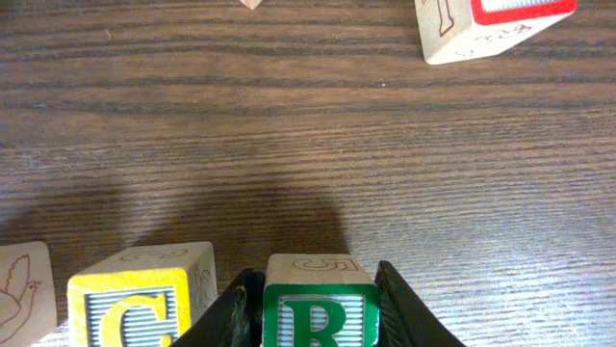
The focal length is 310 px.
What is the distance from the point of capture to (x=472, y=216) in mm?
115

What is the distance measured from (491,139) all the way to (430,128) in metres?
0.02

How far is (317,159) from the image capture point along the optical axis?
11.1cm

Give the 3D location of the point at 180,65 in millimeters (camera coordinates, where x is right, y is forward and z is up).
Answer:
(-44, 107, 38)

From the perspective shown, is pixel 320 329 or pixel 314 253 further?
pixel 314 253

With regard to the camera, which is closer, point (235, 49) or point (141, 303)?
point (141, 303)

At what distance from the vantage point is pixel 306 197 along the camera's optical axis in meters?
0.11

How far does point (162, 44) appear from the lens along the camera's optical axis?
0.11 m

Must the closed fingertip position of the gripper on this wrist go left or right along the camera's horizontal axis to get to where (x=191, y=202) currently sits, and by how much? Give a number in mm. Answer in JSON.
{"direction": "left", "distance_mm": 40}

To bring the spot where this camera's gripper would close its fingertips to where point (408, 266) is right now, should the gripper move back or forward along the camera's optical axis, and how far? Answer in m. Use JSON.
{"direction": "forward", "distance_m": 0.018}

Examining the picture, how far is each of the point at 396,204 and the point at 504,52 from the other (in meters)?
0.07

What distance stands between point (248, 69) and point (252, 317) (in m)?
0.08

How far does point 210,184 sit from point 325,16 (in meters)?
0.07

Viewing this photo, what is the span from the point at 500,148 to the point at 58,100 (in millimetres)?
157

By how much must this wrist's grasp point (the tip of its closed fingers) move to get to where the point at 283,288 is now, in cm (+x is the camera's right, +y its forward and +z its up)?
(-0.5, -1.6, 0.5)

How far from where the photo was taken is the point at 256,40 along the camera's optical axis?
0.358 ft

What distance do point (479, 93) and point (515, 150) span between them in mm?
25

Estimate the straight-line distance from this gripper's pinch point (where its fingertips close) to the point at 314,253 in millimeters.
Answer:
17

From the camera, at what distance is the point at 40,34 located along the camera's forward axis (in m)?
0.10

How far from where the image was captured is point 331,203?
0.365 ft

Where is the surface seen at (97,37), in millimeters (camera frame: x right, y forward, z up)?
(-72, 105, 47)

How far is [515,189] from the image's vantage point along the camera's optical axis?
0.12 metres

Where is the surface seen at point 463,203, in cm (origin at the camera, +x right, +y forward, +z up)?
(5.7, 11.5, -1.1)

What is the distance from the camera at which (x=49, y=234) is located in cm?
10.4
